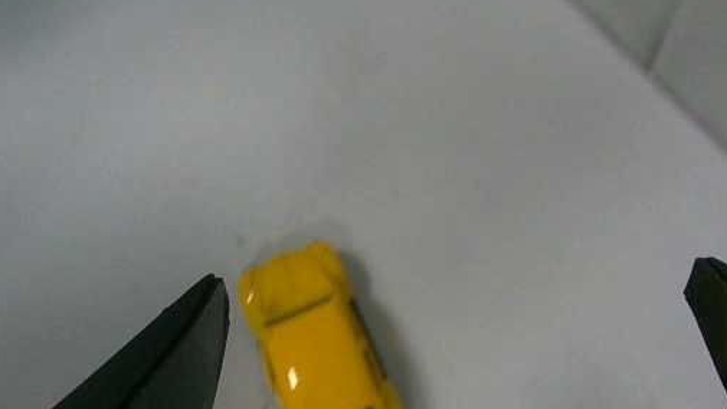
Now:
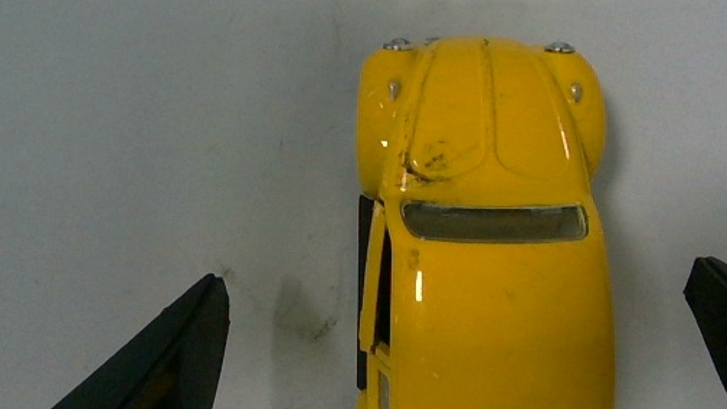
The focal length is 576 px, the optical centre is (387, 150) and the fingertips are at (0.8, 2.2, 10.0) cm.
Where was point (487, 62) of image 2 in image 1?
[283, 261]
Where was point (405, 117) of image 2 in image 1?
[257, 292]
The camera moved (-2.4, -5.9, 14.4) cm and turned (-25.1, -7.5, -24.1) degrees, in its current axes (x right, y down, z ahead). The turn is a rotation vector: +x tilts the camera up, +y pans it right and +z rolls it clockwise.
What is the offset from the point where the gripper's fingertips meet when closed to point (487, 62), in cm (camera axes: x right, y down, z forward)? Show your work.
Same point in image 1: (283, 261)
Lens distortion: small
Corrected for the turn = (283, 261) rotated by (25.1, 7.5, 24.1) degrees = (374, -26)
Disparity in x = 374 - 487 = -113 px
Pixels from centre = 374 - 387 = -13 px
Depth = (focal length * move right - pixels from centre * move ahead) / disparity = (576 * (-2.4) - (-13) * 14.4) / (-113) = (-1382.4 - (-187.2)) / (-113) = -1195.2 / (-113) = 10.6 cm
Right of the camera = (x - centre x) * depth / focal length = (487 - 387) * 10.6 / 576 = 1.8 cm
Down from the camera = (y - centre y) * depth / focal length = (62 - 150) * 10.6 / 576 = -1.6 cm
Offset = (right, down, depth) - fingertips = (1.8, -1.6, 10.6) - (0.8, 2.2, 10.0) = (1.0, -3.8, 0.6) cm
If I closed now, would that point be between the fingertips? no
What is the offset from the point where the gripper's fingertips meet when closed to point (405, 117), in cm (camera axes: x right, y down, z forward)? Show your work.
Same point in image 1: (257, 292)
Lens distortion: small
Corrected for the turn = (257, 292) rotated by (25.1, 7.5, 24.1) degrees = (340, -7)
Disparity in y = -7 - 117 = -124 px
Pixels from centre = -7 - 150 = -157 px
Depth = (focal length * move down - pixels from centre * move ahead) / disparity = (576 * (-5.9) - (-157) * 14.4) / (-124) = (-3398.4 - (-2260.8)) / (-124) = -1137.6 / (-124) = 9.2 cm
Right of the camera = (x - centre x) * depth / focal length = (405 - 387) * 9.2 / 576 = 0.3 cm
Down from the camera = (y - centre y) * depth / focal length = (117 - 150) * 9.2 / 576 = -0.5 cm
Offset = (right, down, depth) - fingertips = (0.3, -0.5, 9.2) - (0.8, 2.2, 10.0) = (-0.5, -2.7, -0.8) cm
If I closed now, would that point be between the fingertips? no
